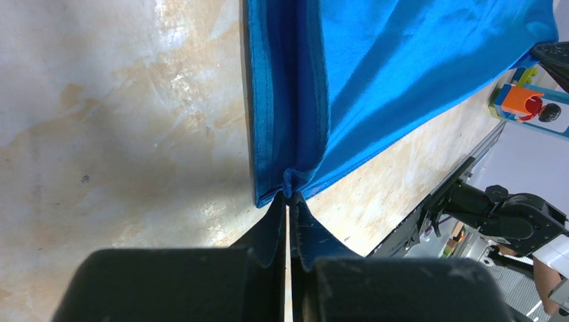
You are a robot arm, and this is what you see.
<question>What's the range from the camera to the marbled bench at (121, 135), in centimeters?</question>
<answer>9.0 centimeters</answer>
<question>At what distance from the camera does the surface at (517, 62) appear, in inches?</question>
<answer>14.9 inches</answer>
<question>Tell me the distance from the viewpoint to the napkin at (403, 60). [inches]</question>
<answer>7.9 inches</answer>
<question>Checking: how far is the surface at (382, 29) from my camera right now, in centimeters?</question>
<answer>16.7 centimeters</answer>
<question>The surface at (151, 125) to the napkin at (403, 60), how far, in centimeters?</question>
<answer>17.3 centimeters</answer>
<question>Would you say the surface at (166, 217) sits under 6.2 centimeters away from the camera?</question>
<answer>no</answer>
